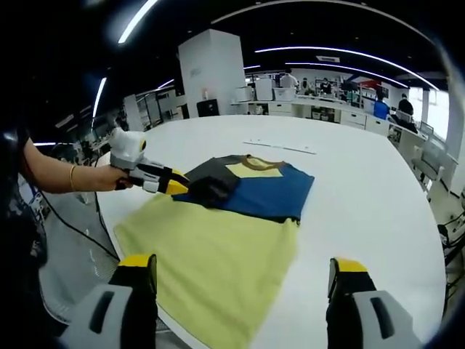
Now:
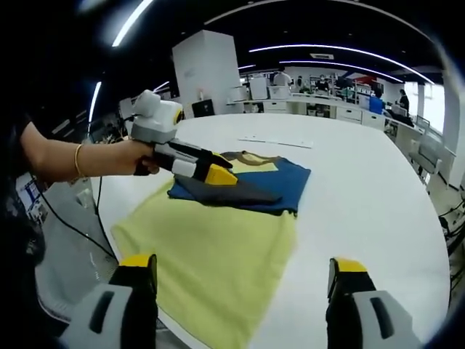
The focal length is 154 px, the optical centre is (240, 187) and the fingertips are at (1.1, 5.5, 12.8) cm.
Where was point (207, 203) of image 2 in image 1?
[210, 207]
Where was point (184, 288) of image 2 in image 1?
[185, 289]
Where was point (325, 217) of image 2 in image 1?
[327, 226]
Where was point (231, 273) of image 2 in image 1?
[233, 278]
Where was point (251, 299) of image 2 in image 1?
[251, 303]
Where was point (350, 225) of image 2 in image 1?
[351, 233]
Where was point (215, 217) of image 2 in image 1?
[218, 222]
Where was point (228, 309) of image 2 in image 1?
[229, 311]
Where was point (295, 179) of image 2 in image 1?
[299, 187]
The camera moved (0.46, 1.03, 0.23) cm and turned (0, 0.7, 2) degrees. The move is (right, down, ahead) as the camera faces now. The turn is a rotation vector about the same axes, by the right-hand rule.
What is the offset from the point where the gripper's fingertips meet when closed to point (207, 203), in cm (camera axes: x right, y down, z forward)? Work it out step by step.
In image 1: (210, 207)
Lens distortion: small
Corrected for the turn = (210, 207) rotated by (0, -0.7, -2) degrees = (209, 208)
Shift in y = 208 − 203 = 5 px, too small to triangulate
Depth ≈ 31.1 cm
Right of the camera ≈ -6.8 cm
Down from the camera ≈ 3.3 cm
From the fingertips = (right, down, depth) − fingertips = (-6.8, 3.3, 31.1) − (1.1, 5.5, 12.8) = (-7.9, -2.2, 18.3) cm
If I closed now, would that point be between the fingertips? no
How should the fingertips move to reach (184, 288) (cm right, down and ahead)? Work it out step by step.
In image 1: (185, 289)
Lens distortion: too large to triangulate
Depth ≈ 16.8 cm
Right of the camera ≈ -7.7 cm
Down from the camera ≈ 13.9 cm
From the fingertips = (right, down, depth) − fingertips = (-7.7, 13.9, 16.8) − (1.1, 5.5, 12.8) = (-8.8, 8.4, 4.0) cm
If I closed now, would that point be between the fingertips? no
